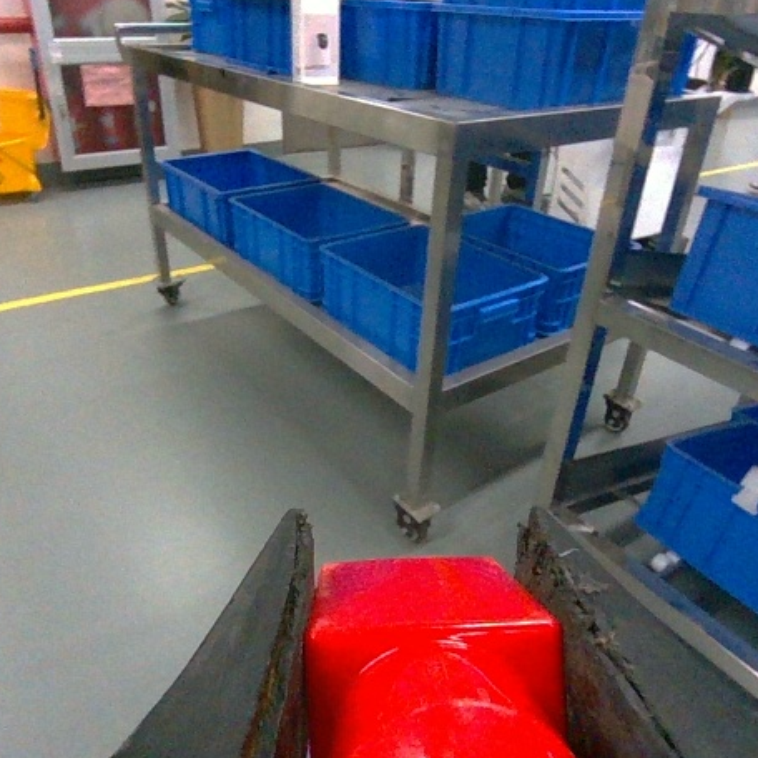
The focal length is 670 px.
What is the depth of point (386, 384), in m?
1.394
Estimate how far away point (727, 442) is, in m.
1.239
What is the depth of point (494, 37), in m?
1.269
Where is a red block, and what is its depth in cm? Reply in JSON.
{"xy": [434, 657], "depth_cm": 7.7}
